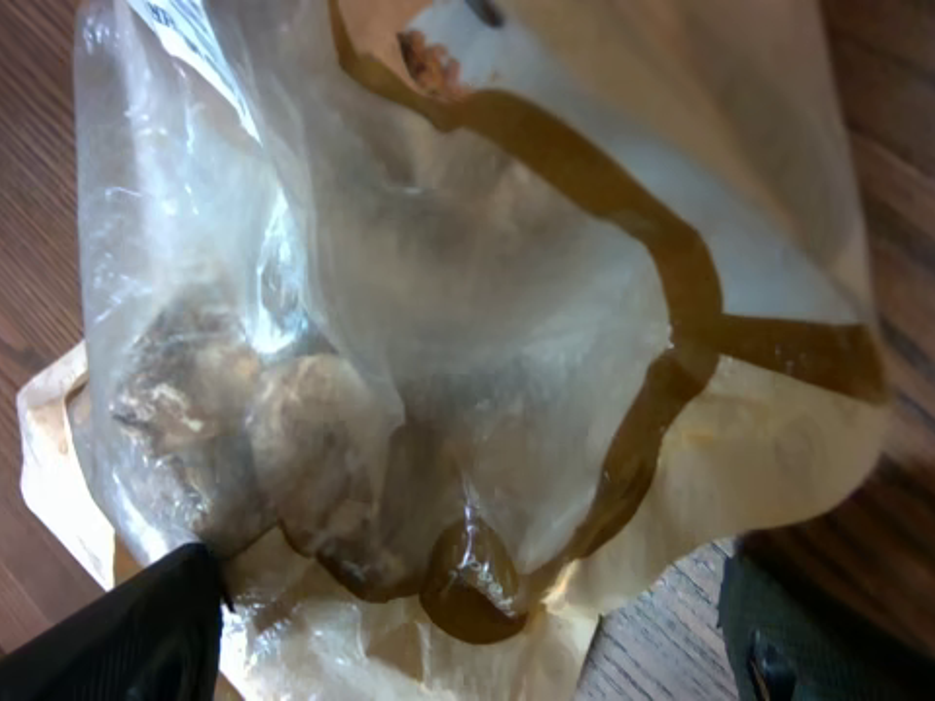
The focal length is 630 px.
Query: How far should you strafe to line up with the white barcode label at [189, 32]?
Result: 4.7 centimetres left
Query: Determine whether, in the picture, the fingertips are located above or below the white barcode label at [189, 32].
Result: Below
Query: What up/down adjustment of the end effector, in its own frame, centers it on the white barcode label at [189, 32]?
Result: 7.5 centimetres up
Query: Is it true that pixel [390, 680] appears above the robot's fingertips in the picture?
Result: No
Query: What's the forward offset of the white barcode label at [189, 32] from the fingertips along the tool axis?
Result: Roughly 3.8 centimetres
